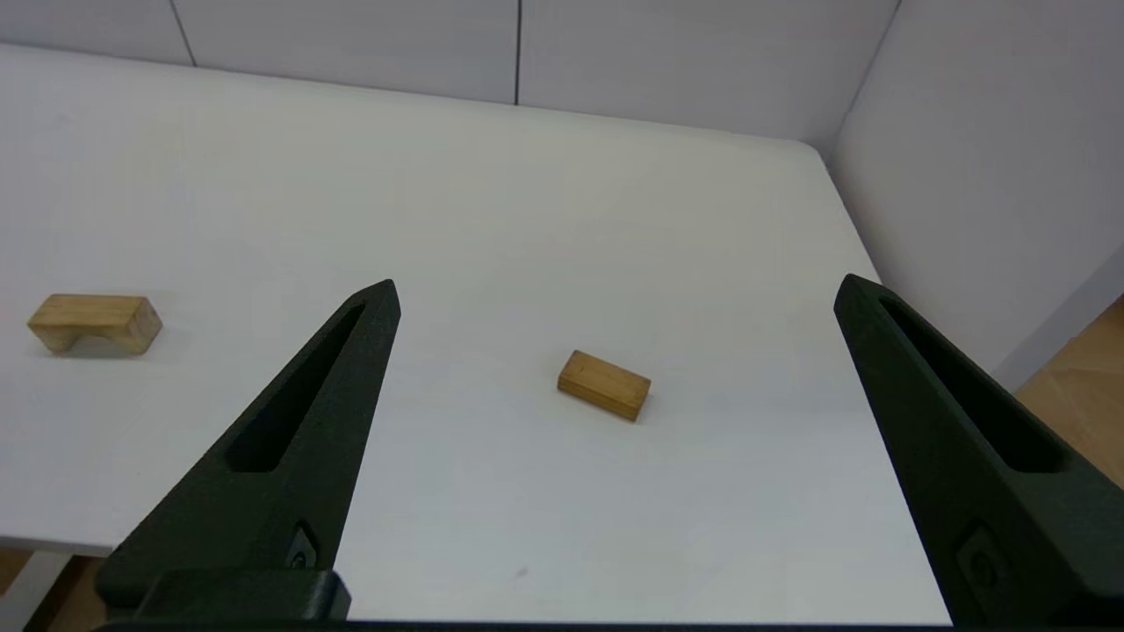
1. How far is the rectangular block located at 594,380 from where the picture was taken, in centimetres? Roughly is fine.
37 cm
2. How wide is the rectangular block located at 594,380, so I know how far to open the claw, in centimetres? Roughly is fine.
3 cm
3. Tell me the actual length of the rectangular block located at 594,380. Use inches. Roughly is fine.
2 in
